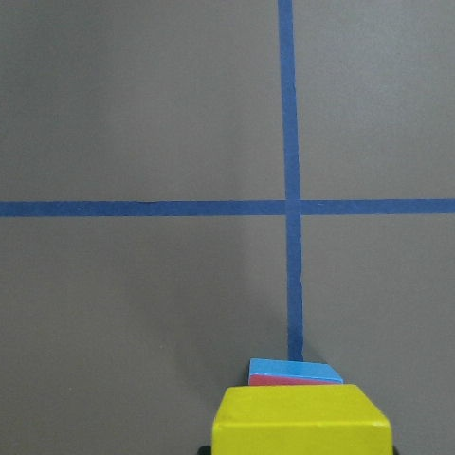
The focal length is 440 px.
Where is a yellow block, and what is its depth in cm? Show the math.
Location: (268, 419)
Opposite edges: (215, 419), (387, 419)
Size in the image = 387 − 215 = 172 px
True size ≈ 5.4 cm
Distance = focal length × true size / size in the image = 440 × 5.4 / 172 = 13.8 cm
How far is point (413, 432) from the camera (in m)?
0.273
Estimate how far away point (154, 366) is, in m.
0.274
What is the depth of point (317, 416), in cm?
14.1
